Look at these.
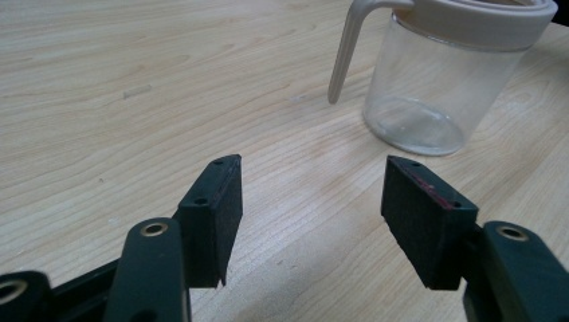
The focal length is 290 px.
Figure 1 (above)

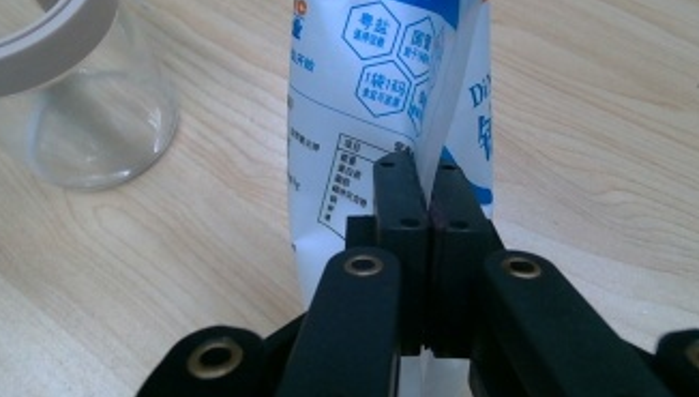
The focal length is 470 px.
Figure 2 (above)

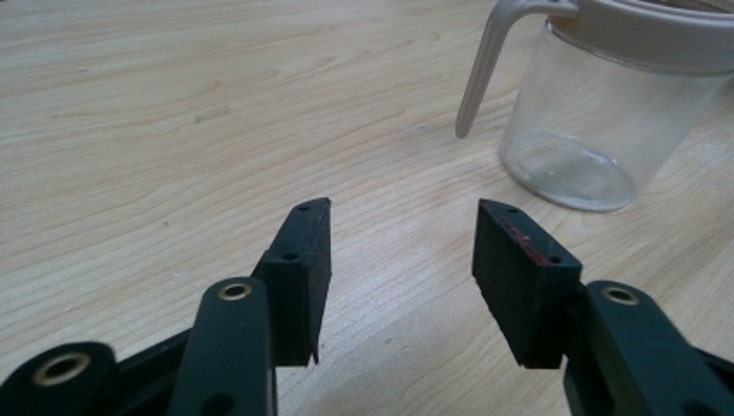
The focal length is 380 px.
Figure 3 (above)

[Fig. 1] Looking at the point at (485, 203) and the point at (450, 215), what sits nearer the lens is the point at (450, 215).
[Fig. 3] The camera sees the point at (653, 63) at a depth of 7.3 in.
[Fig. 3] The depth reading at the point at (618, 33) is 7.2 in.
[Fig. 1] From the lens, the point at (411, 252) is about 3.4 in away.
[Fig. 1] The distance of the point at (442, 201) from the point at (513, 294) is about 1.0 in.
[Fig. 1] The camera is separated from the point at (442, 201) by 2.9 in.
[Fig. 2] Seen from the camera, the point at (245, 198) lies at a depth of 9.2 in.
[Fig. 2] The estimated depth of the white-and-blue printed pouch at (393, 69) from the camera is 4.8 in.
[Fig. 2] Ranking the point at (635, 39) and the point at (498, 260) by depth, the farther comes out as the point at (635, 39).
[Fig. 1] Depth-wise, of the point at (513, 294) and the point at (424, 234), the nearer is the point at (513, 294).
